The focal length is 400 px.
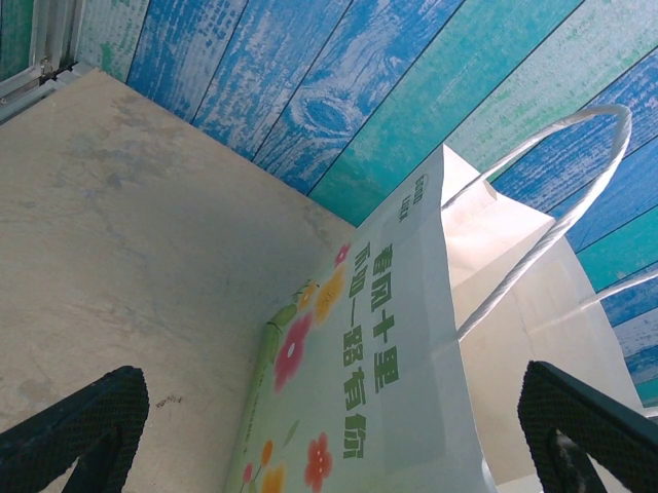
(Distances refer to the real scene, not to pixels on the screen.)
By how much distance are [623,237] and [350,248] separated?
0.492 m

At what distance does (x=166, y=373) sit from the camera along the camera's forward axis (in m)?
0.343

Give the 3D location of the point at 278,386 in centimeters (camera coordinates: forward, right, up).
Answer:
(30.7, -4.0, -10.7)

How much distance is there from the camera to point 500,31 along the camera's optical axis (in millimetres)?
429

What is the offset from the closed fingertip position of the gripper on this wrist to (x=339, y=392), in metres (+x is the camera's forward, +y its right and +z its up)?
(0.123, 0.004, -0.046)

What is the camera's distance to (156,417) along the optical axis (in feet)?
1.049

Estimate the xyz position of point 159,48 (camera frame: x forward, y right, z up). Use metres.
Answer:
(0.490, -0.211, 0.244)

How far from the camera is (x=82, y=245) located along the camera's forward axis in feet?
1.190

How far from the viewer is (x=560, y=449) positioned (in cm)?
8.2

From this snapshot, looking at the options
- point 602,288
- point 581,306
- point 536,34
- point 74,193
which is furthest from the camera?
point 602,288

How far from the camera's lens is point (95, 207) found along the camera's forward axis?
1.280 feet

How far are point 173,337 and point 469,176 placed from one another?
285 millimetres

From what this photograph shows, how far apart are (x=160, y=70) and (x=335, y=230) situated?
12.19 inches

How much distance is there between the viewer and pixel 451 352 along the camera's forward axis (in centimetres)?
15.5

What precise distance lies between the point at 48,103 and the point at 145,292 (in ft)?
0.799

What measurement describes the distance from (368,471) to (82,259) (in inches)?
12.32

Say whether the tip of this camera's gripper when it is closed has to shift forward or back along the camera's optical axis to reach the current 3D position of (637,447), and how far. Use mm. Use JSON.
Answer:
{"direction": "back", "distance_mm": 36}

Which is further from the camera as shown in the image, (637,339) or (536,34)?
(637,339)

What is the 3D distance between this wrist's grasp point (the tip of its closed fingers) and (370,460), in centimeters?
10.0

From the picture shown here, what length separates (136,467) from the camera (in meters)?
0.294

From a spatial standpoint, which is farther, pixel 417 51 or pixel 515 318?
pixel 417 51

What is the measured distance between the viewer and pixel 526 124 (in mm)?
491

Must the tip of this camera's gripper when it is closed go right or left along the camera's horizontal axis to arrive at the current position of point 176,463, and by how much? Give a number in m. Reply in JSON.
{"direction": "left", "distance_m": 0.121}

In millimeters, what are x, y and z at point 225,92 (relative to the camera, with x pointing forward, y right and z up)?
(517, -136, 199)

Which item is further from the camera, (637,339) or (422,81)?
(637,339)

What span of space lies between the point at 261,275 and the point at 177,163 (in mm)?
171

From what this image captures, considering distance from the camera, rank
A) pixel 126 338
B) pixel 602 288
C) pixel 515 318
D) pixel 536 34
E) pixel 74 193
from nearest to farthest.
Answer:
pixel 515 318 → pixel 126 338 → pixel 74 193 → pixel 536 34 → pixel 602 288
